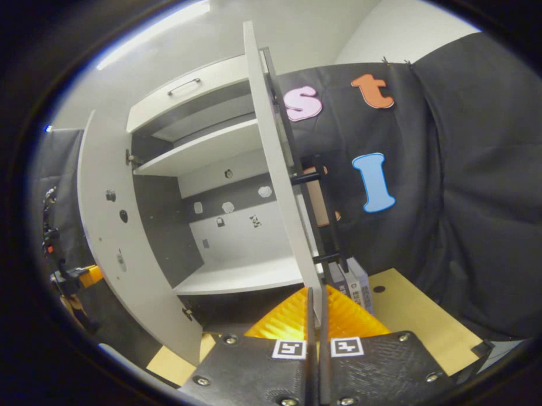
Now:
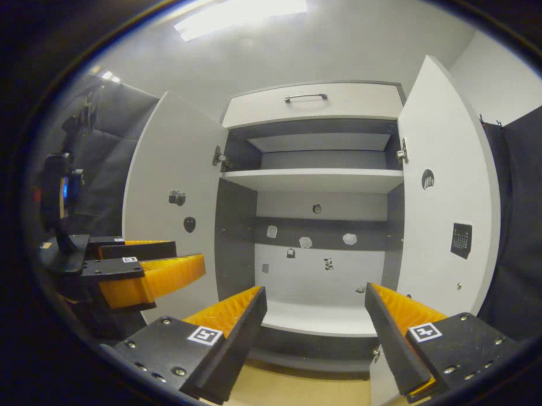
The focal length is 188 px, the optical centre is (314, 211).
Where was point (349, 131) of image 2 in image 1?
[227, 99]
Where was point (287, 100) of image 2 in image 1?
[169, 93]
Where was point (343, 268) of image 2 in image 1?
[269, 221]
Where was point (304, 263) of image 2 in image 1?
[234, 227]
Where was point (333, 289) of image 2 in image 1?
[267, 244]
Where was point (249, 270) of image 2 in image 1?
[192, 249]
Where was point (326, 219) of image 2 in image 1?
[239, 181]
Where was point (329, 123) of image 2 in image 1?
[205, 99]
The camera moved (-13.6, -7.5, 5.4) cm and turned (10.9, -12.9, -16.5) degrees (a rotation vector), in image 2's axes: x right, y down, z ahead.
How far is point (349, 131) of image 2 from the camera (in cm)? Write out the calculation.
Same point in image 1: (227, 99)
Lens distortion: too large to triangulate
Estimated depth ≈ 44.4 cm
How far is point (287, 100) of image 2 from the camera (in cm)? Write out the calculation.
Same point in image 1: (169, 93)
Lens distortion: too large to triangulate
Estimated depth ≈ 39.1 cm
